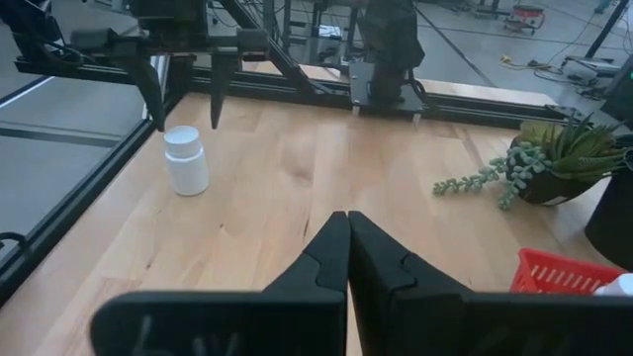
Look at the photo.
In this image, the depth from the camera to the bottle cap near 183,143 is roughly 32.4 cm.
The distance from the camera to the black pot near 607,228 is 34.5 cm.
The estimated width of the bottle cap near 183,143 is 3.1 cm.
